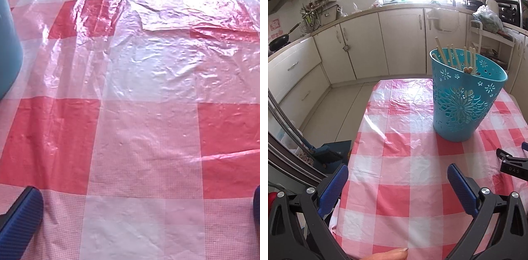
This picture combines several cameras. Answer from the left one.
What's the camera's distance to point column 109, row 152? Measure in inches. 5.1 inches, roughly.
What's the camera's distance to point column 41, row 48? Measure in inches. 6.9 inches, roughly.
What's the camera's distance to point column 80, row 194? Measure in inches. 4.7 inches, roughly.
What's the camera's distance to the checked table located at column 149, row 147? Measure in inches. 5.1 inches, roughly.
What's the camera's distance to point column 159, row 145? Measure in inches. 5.1 inches, roughly.
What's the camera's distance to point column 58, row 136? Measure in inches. 5.4 inches, roughly.
